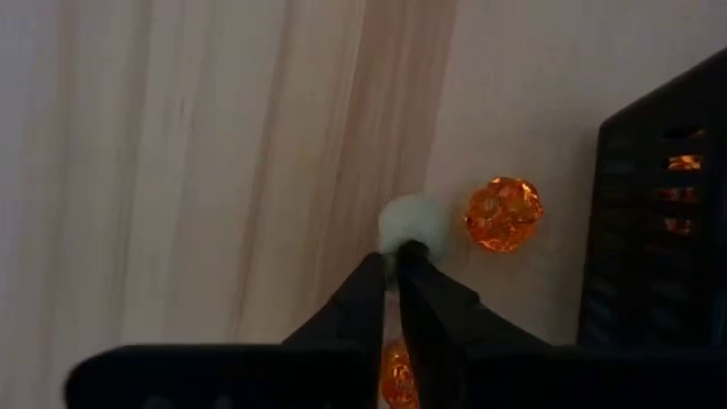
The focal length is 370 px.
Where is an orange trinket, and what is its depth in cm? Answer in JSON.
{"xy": [502, 213], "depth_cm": 10.5}
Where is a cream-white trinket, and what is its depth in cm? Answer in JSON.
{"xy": [411, 222], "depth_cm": 10.9}
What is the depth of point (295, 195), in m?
0.113
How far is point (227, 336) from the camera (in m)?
0.115
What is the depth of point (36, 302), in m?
0.110
